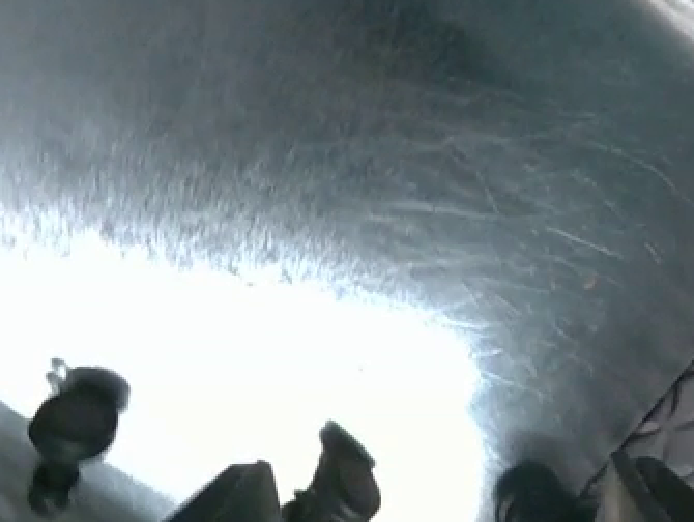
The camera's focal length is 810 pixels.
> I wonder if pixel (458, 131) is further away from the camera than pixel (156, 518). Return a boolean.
False
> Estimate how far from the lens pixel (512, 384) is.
I'd estimate 0.166 m.
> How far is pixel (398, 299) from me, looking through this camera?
Somewhere near 0.161 m.
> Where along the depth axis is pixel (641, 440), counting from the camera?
It's 0.166 m away.
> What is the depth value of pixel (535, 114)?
About 0.151 m.
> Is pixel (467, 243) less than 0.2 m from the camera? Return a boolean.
True
